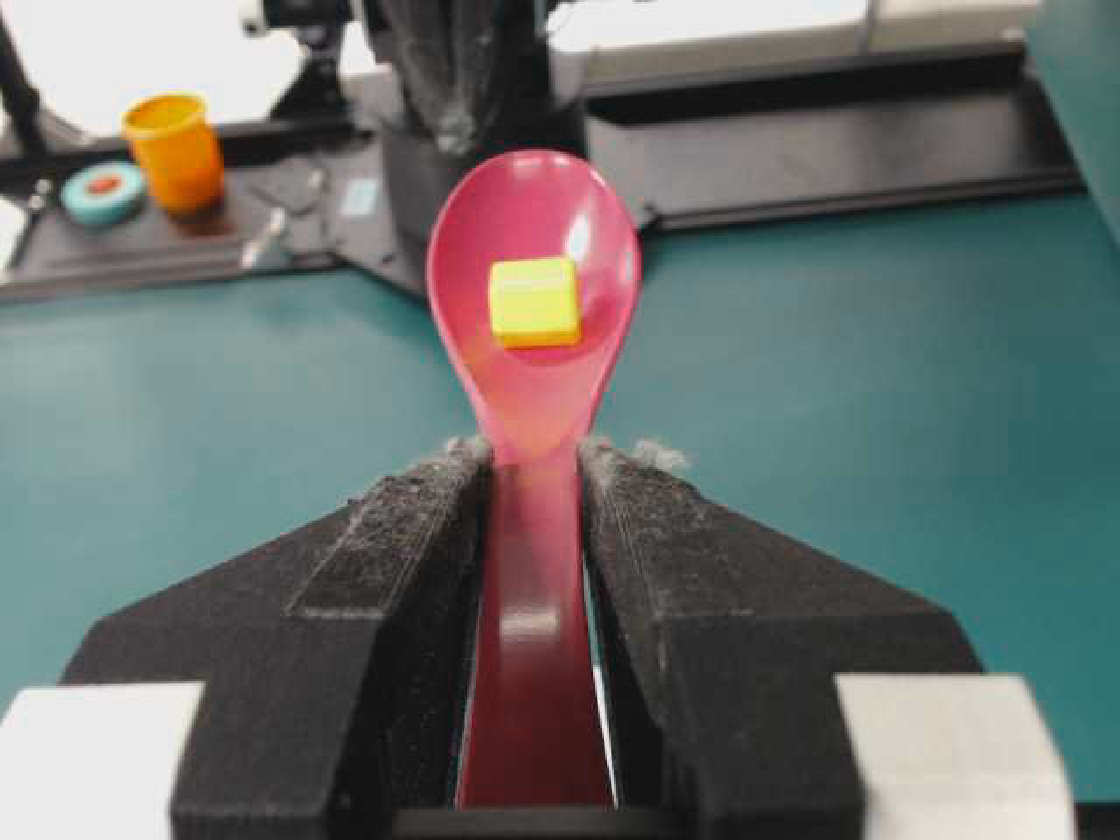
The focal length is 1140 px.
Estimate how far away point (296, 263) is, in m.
0.708
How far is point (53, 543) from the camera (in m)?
0.558
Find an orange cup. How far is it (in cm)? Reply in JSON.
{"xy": [174, 151], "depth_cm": 75.4}
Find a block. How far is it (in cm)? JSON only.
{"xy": [534, 301], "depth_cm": 18.5}
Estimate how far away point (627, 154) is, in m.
0.743
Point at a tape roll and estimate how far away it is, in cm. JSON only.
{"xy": [105, 191], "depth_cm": 79.7}
